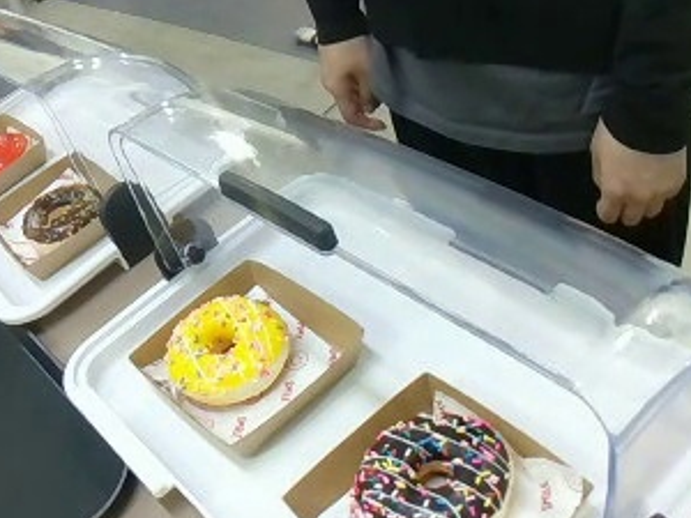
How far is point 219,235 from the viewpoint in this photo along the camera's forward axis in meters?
0.719

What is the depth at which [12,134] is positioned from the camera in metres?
0.955

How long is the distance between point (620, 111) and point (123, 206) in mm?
431

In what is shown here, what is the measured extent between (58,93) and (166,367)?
26.4cm

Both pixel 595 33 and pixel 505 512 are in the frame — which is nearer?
pixel 505 512

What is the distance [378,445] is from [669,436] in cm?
19.0

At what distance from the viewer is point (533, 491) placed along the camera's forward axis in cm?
47.2

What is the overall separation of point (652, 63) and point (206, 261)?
39.9 centimetres

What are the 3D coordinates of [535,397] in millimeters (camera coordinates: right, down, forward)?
(127, 89, 538)

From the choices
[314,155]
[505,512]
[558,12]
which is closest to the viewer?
[505,512]

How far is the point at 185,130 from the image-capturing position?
0.596m

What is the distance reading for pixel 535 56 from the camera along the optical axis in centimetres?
72.5

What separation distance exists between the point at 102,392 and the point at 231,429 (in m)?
0.127

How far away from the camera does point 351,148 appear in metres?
0.542

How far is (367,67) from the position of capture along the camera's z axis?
0.920 meters

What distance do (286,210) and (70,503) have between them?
11.96 inches

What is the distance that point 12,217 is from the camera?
0.858m

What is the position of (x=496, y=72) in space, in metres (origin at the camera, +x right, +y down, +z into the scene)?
(0.145, -0.177, 0.770)

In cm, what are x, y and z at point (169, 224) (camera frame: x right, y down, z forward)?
(-14.8, -3.0, 69.4)

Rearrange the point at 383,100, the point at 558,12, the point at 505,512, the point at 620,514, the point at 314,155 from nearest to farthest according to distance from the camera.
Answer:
the point at 620,514 < the point at 505,512 < the point at 314,155 < the point at 558,12 < the point at 383,100

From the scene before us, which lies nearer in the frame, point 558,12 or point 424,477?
point 424,477

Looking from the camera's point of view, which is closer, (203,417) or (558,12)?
(203,417)

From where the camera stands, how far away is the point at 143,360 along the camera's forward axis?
64.4 centimetres
